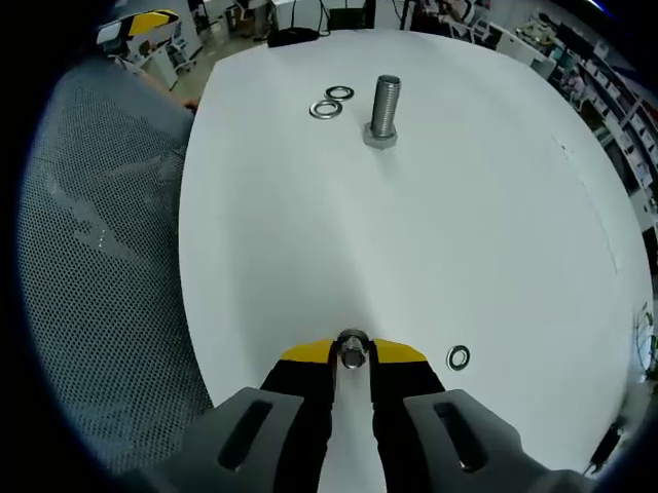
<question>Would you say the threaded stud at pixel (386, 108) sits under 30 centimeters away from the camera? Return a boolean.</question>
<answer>True</answer>
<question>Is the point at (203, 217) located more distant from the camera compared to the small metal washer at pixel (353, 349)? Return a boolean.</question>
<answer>True</answer>
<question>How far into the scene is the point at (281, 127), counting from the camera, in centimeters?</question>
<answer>19.9 centimeters.</answer>
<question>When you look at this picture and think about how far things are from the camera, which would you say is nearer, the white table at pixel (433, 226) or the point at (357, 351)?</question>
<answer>The point at (357, 351).</answer>
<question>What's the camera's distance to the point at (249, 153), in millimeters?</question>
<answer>187 millimeters.</answer>
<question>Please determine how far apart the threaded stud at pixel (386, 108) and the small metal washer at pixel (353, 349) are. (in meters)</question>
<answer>0.175 meters.</answer>
